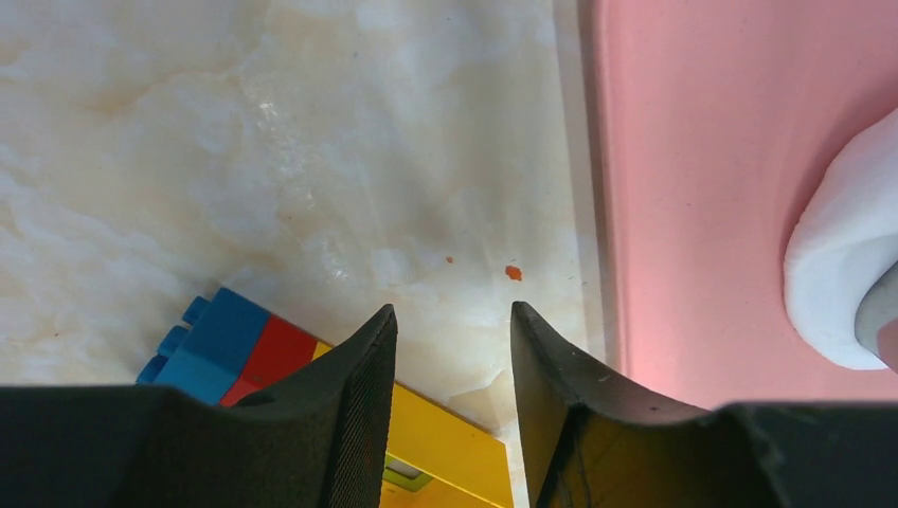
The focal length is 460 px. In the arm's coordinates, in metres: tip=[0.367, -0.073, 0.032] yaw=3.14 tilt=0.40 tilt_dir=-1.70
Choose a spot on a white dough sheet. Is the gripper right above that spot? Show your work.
White dough sheet: at (843, 243)
Going straight down, the gripper lands at: (454, 286)
Error right in the image ≈ 0.126 m
Error up in the image ≈ 0.020 m
Image right, in the arm's axes = (cos(yaw), sin(yaw)) = (cos(3.14), sin(3.14)) = (-1.000, 0.002)
Image up, in the arm's axes = (-sin(yaw), cos(yaw)) = (-0.002, -1.000)
Move = error right × image right + error up × image up = 0.126 × (-1.000, 0.002) + 0.020 × (-0.002, -1.000) = (-0.126, -0.020) m
New position = tip + move = (0.367, -0.073) + (-0.126, -0.020) = (0.241, -0.093) m
Distance to move = √((-0.126)² + (-0.020)²) = 0.128 m
Lined up (within 0.02 m)? 0.128 ≥ 0.02, so no
